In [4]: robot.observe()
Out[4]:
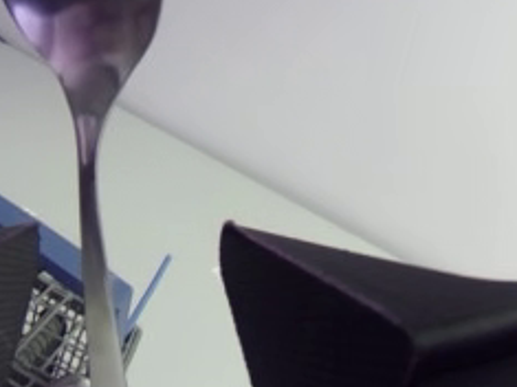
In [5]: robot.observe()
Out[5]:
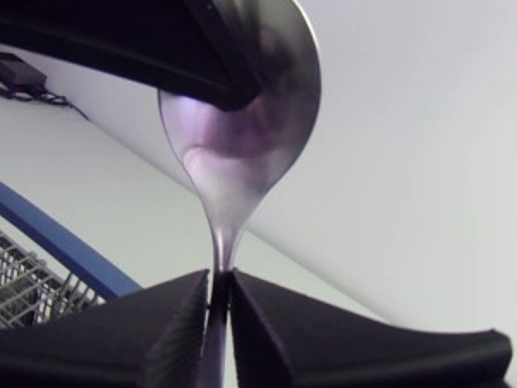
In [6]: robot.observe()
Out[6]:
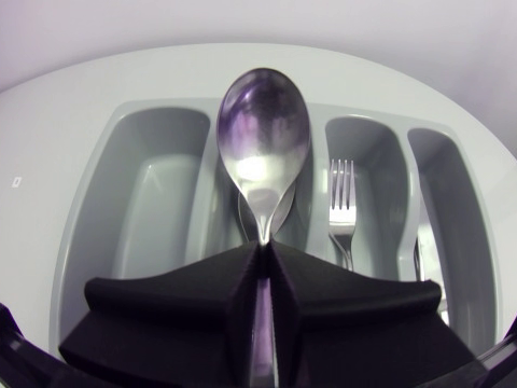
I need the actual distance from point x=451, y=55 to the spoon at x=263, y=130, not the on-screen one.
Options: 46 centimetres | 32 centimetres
46 centimetres
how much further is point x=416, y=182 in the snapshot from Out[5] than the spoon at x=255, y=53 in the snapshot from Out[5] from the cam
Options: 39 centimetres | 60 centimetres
60 centimetres
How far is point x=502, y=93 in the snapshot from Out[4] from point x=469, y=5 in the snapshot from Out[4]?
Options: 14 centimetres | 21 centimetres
14 centimetres
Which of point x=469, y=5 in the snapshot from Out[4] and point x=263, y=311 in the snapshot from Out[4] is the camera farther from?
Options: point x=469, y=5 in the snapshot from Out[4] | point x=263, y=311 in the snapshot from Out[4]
point x=469, y=5 in the snapshot from Out[4]
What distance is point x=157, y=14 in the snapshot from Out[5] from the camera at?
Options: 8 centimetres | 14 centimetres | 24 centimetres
8 centimetres
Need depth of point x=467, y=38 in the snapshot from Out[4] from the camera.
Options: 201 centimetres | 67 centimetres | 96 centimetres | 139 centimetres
67 centimetres
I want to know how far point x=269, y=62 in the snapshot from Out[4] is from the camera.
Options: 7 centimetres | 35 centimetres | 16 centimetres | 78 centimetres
78 centimetres
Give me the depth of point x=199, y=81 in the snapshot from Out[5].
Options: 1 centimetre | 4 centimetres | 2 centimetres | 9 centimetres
9 centimetres
